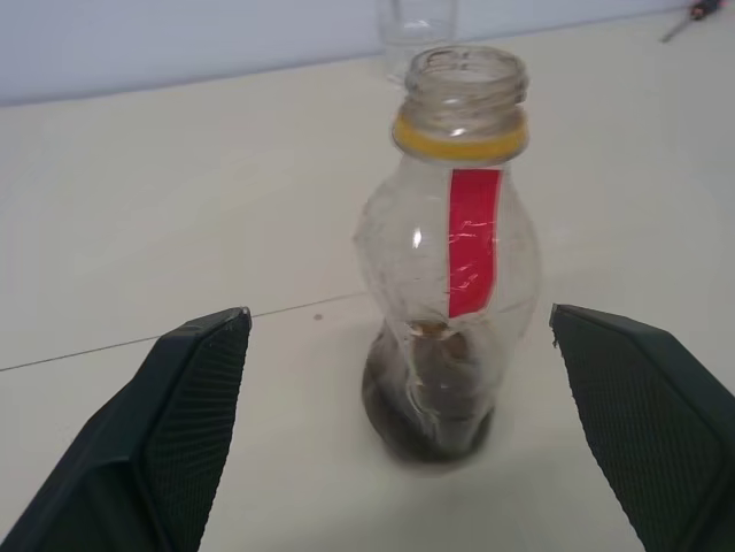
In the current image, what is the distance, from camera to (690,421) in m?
0.061

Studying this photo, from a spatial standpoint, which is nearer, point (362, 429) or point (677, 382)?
point (677, 382)

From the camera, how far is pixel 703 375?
0.066 m

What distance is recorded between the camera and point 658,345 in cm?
7.3

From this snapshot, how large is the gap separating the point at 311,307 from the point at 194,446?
0.188 meters

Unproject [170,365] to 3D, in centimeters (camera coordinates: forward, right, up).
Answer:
(7.0, -3.0, -1.3)

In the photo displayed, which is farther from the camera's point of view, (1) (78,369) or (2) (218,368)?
(1) (78,369)

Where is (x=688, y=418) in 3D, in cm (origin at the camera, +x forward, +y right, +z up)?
(6.2, 4.5, -1.9)

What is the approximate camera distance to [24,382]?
0.245 m

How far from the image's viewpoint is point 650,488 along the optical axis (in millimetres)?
69

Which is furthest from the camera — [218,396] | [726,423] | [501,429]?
[501,429]

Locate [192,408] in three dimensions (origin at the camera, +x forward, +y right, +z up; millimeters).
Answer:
(70, -27, -20)

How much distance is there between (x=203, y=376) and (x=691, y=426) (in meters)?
0.073

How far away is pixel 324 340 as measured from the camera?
0.788ft

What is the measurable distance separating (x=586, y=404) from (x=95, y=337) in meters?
0.266

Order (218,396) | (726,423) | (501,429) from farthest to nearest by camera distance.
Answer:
(501,429), (218,396), (726,423)

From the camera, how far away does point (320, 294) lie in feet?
0.865

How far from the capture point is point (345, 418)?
208 millimetres

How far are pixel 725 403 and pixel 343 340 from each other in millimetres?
187

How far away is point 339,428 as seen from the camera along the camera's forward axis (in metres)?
0.205
